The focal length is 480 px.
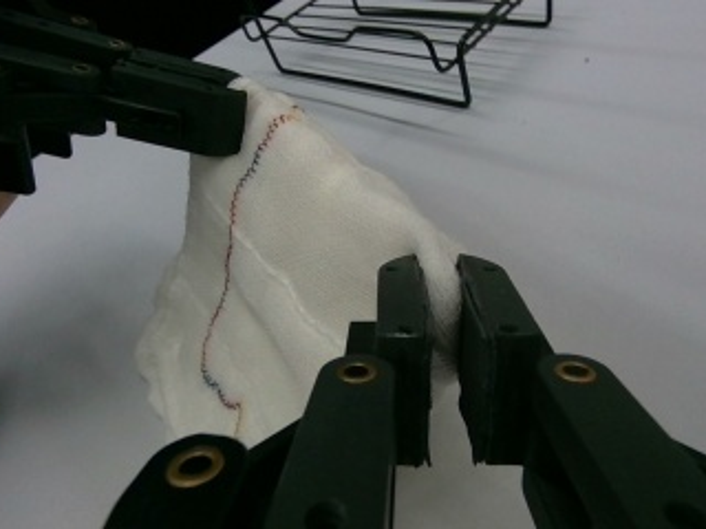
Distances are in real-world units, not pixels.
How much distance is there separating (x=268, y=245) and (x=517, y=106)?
0.204 meters

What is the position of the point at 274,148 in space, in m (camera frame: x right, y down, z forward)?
(-0.024, -0.036, 0.153)

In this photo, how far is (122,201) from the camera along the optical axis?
14.10 inches

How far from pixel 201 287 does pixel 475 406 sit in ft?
0.449

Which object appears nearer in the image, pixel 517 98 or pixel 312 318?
pixel 312 318

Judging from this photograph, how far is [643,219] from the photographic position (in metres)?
0.200

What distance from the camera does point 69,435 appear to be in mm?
228

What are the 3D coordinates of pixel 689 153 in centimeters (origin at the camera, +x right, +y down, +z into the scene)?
(16.2, -5.4, 21.6)

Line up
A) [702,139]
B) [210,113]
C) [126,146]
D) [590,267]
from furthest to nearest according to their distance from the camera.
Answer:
1. [126,146]
2. [702,139]
3. [590,267]
4. [210,113]

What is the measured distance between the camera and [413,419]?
0.075 m

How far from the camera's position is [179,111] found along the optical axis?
0.527 ft

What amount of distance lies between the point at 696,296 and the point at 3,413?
319mm

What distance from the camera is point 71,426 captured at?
0.759 feet

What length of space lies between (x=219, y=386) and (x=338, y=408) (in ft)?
0.444

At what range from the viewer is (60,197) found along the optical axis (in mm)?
393

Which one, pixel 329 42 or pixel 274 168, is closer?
pixel 274 168

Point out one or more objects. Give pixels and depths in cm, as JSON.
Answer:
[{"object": "rack", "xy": [404, 34], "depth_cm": 38.5}, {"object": "cloth", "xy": [294, 252], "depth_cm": 13.8}]

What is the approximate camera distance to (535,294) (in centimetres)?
19.4
